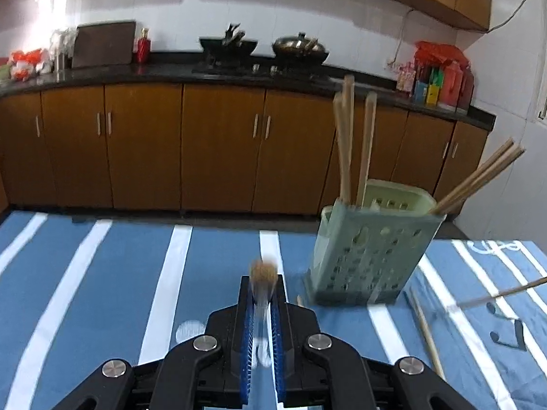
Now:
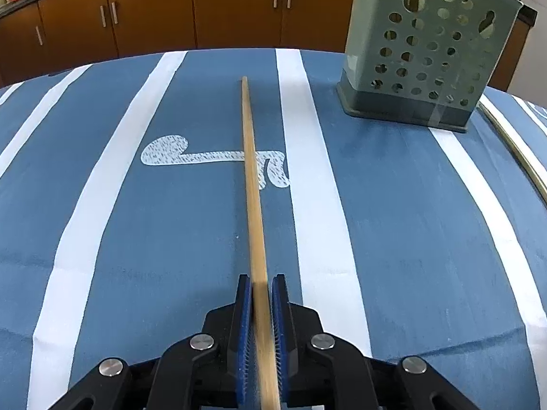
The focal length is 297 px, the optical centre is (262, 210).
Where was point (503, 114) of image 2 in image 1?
[436, 269]
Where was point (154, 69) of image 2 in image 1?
[168, 246]
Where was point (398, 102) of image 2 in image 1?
[345, 295]
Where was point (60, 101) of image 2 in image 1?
[94, 262]
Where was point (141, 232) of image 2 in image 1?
hidden
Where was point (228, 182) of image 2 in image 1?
hidden
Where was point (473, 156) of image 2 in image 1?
[397, 324]
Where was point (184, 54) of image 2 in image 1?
[190, 233]
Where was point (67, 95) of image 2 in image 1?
[99, 258]
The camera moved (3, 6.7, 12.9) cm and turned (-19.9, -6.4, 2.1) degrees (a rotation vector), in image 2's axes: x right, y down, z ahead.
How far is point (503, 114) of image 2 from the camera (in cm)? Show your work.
In image 1: (436, 269)
Lens distortion: too large to triangulate
Depth by eye ~ 27.3 cm
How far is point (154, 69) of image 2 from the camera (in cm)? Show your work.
In image 1: (168, 246)
Lens distortion: too large to triangulate
Depth by eye ~ 27.9 cm
